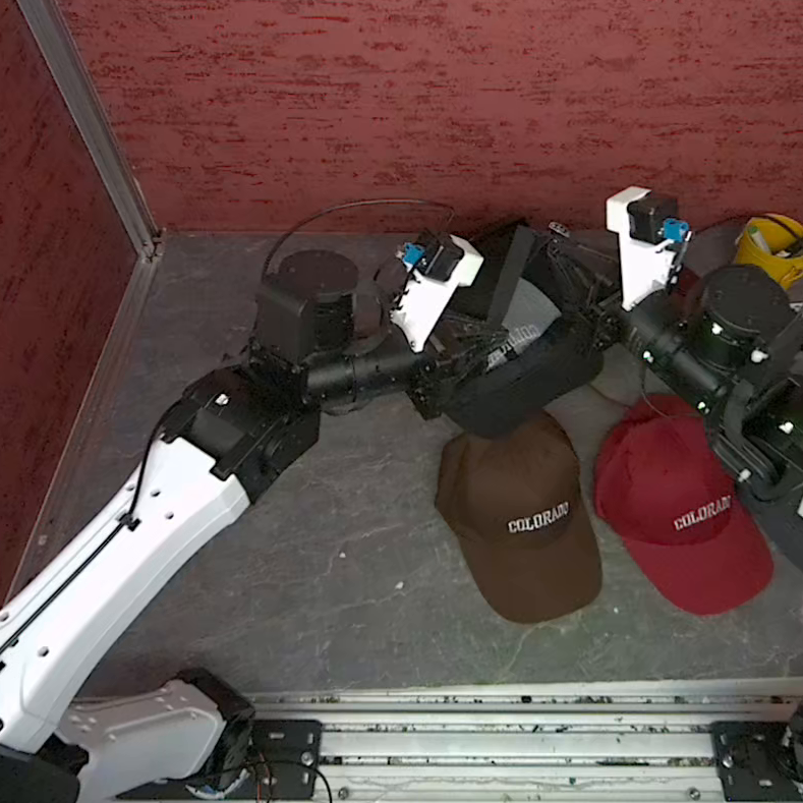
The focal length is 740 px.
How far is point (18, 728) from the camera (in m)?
0.389
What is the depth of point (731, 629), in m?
0.848
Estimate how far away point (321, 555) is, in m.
0.896
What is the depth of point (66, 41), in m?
0.982
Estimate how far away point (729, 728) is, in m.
0.774
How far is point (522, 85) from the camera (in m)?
1.039
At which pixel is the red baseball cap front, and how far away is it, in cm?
(671, 501), 85.6 cm
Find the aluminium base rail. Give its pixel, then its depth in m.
(493, 748), 0.770 m
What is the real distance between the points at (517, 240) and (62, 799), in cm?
49.2
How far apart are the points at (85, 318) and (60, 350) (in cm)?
7.9
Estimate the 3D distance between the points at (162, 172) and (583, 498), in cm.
81.6
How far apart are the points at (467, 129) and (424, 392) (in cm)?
60.5
